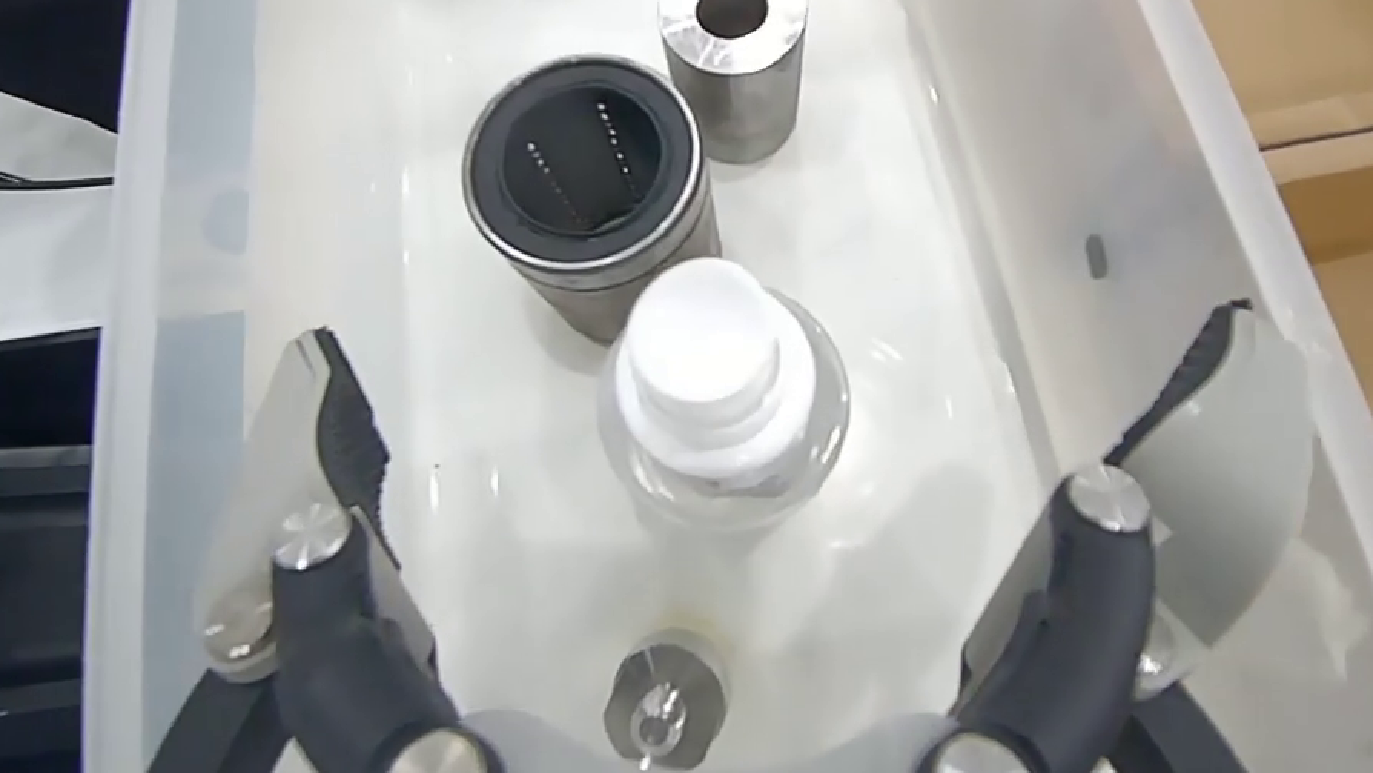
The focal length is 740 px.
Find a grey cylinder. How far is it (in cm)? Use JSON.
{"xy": [587, 188], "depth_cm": 19.5}
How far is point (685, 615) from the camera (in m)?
0.191
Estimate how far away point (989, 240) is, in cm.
21.4
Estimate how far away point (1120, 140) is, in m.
0.140
